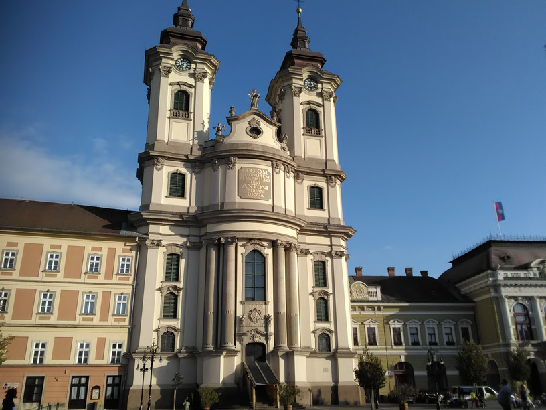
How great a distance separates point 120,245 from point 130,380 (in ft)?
31.3

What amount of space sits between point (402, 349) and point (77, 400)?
30406mm

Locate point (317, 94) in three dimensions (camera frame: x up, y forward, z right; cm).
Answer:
(1038, 4564, 416)

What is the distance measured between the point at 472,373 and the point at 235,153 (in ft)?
90.5

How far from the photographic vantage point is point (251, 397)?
30.7 meters

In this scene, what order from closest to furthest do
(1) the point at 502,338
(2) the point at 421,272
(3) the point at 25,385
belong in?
(3) the point at 25,385 < (1) the point at 502,338 < (2) the point at 421,272

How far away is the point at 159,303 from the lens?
115ft

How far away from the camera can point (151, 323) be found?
3413 cm

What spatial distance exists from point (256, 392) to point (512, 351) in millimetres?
25715

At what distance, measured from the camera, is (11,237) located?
111ft

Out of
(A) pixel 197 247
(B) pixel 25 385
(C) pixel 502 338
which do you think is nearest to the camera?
(B) pixel 25 385

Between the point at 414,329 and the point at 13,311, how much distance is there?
3623cm

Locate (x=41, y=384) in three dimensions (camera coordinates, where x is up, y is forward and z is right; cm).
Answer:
(-1160, 3125, -1503)

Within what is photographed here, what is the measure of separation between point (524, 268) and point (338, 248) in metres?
21.7

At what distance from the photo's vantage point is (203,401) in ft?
86.1

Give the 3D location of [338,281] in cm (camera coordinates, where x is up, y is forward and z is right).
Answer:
(-619, 3934, 526)

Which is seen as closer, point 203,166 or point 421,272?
point 203,166

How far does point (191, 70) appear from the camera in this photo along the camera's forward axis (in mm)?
42448

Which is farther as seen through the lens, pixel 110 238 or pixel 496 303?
pixel 496 303

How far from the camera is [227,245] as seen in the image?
3597cm

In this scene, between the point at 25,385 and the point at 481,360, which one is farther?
the point at 481,360

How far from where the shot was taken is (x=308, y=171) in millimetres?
41842

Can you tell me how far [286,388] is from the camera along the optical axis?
27.1 meters
